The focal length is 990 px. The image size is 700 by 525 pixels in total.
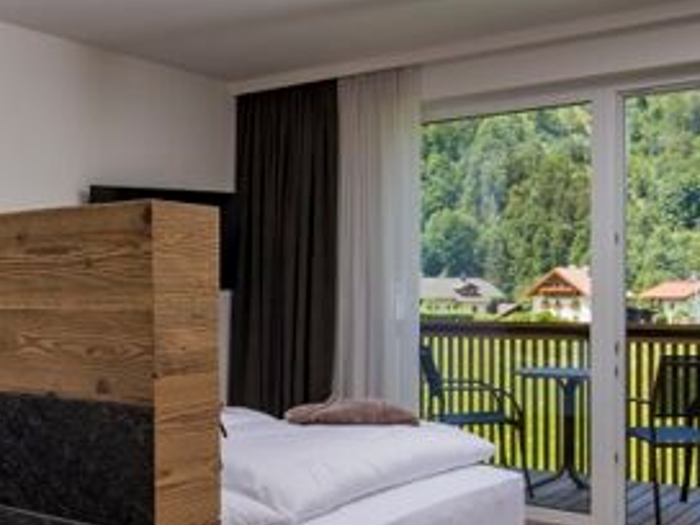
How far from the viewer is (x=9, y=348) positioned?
4.92ft

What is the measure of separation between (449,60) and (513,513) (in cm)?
257

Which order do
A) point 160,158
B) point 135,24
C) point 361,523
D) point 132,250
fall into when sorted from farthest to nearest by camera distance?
point 160,158 → point 135,24 → point 361,523 → point 132,250

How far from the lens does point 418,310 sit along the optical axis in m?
5.24

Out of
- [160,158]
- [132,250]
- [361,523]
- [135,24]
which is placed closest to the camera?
[132,250]

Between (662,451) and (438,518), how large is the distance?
2.50m

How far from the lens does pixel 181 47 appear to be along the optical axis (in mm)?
4858

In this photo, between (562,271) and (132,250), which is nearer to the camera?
(132,250)

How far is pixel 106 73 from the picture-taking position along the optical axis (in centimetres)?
485

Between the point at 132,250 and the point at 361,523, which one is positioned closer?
the point at 132,250

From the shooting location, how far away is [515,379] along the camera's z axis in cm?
522

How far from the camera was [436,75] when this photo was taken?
17.0 ft

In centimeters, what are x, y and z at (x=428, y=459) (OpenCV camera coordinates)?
(23, 60, 305)

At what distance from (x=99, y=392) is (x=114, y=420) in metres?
0.05

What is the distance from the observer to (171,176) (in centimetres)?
526

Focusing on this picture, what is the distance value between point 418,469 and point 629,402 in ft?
7.29

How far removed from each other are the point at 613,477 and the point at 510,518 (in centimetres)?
177

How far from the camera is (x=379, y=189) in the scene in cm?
522

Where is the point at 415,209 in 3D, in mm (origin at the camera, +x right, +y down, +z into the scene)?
(310, -264, 5201)

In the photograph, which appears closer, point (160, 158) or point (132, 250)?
point (132, 250)

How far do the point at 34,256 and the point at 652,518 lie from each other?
13.4 ft

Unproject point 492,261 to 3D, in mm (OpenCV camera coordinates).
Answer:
(693, 0, 5234)

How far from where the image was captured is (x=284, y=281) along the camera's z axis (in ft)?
18.0
